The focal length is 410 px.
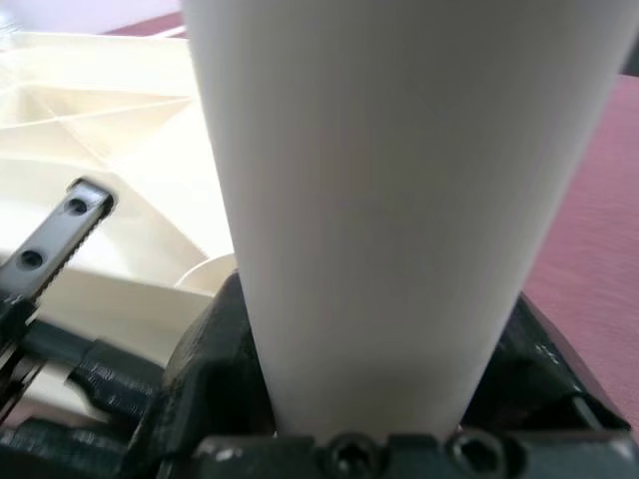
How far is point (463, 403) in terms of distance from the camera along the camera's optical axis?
0.06 meters

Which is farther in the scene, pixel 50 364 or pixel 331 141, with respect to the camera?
pixel 50 364

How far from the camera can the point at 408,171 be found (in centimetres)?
4.7

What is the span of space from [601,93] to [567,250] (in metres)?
0.23

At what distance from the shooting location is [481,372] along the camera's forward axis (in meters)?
0.06

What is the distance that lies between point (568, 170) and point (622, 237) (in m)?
0.26

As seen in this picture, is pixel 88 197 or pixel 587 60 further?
pixel 88 197

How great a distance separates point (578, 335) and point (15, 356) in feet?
0.76

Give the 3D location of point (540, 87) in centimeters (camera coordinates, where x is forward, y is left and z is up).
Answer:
(4.3, -2.4, 1.6)

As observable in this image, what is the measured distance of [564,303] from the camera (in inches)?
8.50

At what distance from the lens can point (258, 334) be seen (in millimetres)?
59

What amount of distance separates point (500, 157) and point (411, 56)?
0.02 metres

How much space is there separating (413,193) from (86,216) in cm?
11.0

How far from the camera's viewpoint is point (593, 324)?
207mm

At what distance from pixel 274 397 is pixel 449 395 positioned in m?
0.03

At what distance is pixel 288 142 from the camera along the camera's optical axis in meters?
0.05

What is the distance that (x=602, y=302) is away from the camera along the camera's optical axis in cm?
21.7

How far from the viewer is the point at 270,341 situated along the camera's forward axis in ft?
0.19

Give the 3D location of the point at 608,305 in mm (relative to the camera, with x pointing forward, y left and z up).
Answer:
(216, -154, -38)

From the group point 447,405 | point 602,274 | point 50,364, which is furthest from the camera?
point 602,274

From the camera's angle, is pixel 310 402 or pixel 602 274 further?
pixel 602 274

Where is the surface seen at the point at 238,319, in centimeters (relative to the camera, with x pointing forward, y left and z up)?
(6.5, 1.3, -1.4)

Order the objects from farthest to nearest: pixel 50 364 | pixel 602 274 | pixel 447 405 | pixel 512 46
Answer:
1. pixel 602 274
2. pixel 50 364
3. pixel 447 405
4. pixel 512 46
